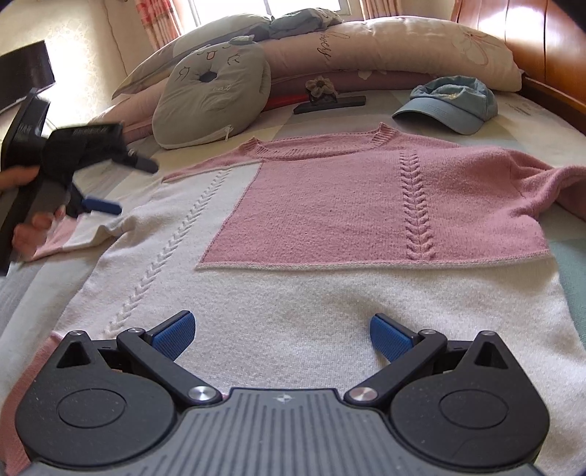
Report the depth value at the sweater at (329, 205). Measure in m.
0.239 m.

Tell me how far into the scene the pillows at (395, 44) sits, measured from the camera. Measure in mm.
490 mm.

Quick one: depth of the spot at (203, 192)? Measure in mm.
335 mm.

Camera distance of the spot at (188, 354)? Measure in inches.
6.2 in.

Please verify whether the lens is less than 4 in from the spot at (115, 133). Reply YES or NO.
NO.

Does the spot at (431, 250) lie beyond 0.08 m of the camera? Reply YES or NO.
YES.

